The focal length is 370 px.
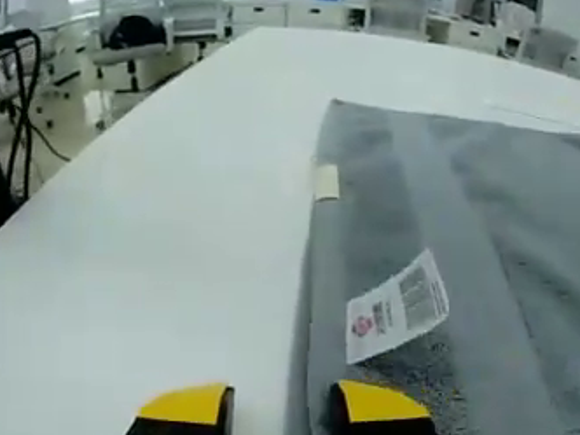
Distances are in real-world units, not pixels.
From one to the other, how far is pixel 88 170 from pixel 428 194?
257 millimetres

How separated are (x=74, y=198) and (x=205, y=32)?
2653 mm

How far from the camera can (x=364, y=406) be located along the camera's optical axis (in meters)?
0.091

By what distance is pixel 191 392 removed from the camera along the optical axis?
0.096 metres

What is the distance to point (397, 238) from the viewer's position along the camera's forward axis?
199 millimetres

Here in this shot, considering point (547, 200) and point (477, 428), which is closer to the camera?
point (477, 428)

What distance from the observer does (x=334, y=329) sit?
146 mm

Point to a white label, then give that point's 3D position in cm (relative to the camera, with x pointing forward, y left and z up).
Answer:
(397, 306), at (13.7, -4.2, -3.5)

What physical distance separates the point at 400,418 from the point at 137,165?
256mm

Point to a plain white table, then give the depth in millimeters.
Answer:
[135, 247], 194 millimeters

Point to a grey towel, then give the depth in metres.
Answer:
(519, 266), 0.180 metres

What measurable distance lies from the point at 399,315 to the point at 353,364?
25mm

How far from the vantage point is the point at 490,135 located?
338mm

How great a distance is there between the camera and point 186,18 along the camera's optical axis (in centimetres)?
238.9

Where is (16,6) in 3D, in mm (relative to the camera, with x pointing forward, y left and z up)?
(2573, 2846, 2174)

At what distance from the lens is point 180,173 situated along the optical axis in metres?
0.260

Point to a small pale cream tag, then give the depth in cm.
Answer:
[324, 180], 24.9 cm

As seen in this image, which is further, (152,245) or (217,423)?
(152,245)

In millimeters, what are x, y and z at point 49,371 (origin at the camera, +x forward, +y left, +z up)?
(125, 104, -66)

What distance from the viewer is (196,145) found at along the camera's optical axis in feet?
0.976

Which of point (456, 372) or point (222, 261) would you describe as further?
point (222, 261)
